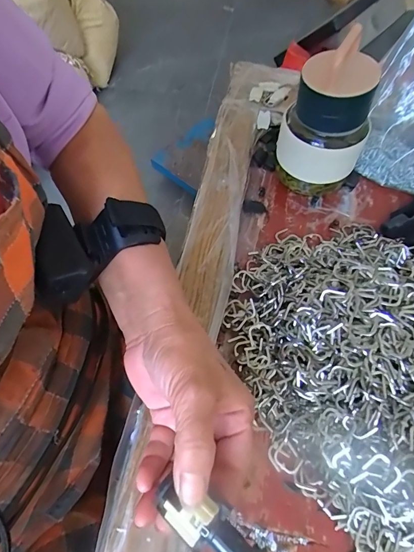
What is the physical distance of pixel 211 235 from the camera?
0.32 meters

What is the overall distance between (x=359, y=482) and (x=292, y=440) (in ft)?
0.15

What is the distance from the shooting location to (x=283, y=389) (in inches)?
9.94

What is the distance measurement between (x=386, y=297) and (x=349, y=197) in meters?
0.15

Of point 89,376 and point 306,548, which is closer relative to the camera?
point 306,548

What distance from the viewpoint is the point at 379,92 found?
0.34 metres

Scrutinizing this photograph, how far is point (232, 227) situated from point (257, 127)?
15.1cm

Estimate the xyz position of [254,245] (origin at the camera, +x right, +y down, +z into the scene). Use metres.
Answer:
(0.044, -0.029, 0.326)

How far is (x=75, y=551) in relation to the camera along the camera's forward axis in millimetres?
298

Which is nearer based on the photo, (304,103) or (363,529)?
(363,529)

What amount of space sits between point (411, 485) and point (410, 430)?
0.03 metres

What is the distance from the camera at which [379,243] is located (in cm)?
29.3

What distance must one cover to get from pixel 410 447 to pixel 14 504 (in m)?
0.28

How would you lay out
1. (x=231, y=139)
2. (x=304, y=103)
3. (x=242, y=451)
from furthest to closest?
(x=231, y=139), (x=304, y=103), (x=242, y=451)

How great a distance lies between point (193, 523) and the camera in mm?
160

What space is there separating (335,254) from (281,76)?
0.27 metres

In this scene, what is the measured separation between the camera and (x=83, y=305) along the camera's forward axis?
1.053ft

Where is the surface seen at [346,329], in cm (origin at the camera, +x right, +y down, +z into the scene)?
(9.6, 3.6, 24.0)

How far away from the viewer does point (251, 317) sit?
0.945 feet

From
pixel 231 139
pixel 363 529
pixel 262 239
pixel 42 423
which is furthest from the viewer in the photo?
pixel 231 139

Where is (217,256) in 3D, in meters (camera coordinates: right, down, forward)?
(0.009, -0.017, 0.303)

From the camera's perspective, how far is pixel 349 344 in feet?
0.77

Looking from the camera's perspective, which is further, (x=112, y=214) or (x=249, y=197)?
(x=249, y=197)
